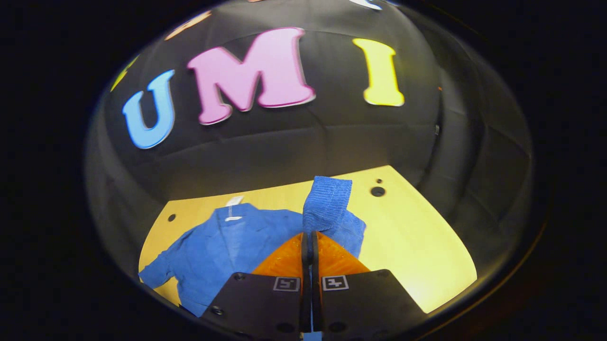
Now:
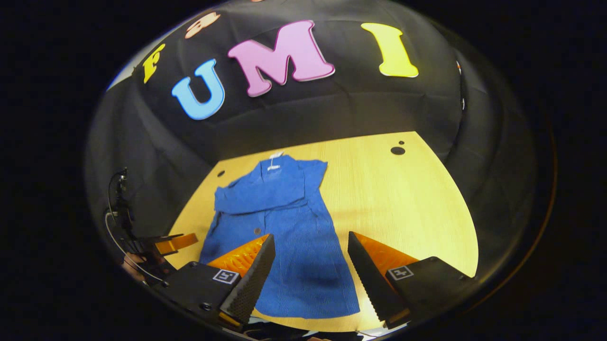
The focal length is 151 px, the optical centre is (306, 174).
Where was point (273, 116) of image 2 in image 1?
[230, 152]
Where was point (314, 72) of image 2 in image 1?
[287, 96]
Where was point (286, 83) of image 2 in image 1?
[250, 109]
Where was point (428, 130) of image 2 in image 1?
[403, 162]
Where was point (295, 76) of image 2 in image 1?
[262, 100]
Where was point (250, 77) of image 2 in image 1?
[205, 98]
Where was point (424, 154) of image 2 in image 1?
[406, 192]
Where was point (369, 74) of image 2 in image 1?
[353, 102]
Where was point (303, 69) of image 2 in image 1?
[275, 91]
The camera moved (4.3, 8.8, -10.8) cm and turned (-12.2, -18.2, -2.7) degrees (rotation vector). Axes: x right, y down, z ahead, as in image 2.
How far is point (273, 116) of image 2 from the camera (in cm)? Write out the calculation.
Match in image 1: (230, 152)
Lens distortion: too large to triangulate
Depth by eye ≈ 61.6 cm
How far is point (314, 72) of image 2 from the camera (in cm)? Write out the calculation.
Match in image 1: (287, 96)
Lens distortion: too large to triangulate
Depth by eye ≈ 42.8 cm
